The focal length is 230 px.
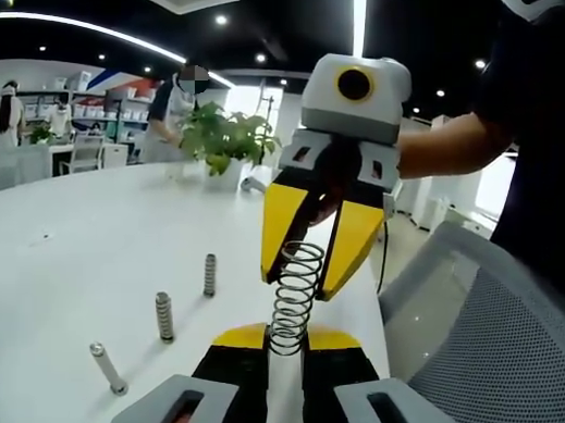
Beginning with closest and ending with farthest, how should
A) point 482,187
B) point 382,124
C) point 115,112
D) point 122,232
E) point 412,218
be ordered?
point 382,124, point 122,232, point 115,112, point 482,187, point 412,218

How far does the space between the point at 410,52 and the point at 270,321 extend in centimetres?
381.5

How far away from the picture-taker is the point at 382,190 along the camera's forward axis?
118mm

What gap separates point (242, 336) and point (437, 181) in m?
5.695

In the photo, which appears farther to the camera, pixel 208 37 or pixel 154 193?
pixel 208 37

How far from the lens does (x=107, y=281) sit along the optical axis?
0.765ft

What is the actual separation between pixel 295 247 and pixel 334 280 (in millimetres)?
20

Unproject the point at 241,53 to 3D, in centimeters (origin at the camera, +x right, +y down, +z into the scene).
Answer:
(-85.6, -318.5, 379.1)

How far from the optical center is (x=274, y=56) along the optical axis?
3.757 metres

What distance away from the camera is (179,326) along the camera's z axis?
20.6cm

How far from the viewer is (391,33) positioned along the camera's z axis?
6.988ft

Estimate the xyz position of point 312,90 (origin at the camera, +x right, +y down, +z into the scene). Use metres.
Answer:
(0.022, -0.089, 0.152)

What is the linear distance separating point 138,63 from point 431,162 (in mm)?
5756

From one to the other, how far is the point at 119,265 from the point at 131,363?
18.0cm

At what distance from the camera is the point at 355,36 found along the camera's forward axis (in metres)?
1.920

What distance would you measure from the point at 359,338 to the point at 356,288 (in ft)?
0.383

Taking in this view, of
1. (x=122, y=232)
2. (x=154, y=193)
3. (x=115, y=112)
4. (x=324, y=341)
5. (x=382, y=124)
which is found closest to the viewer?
(x=324, y=341)

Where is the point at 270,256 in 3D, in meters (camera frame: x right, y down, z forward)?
(-0.005, 0.017, 0.086)

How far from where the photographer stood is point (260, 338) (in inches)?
3.40

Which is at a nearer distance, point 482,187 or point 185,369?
point 185,369

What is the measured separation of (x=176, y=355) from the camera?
169 millimetres

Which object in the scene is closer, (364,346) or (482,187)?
(364,346)

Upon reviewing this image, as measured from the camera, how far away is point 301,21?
2482mm
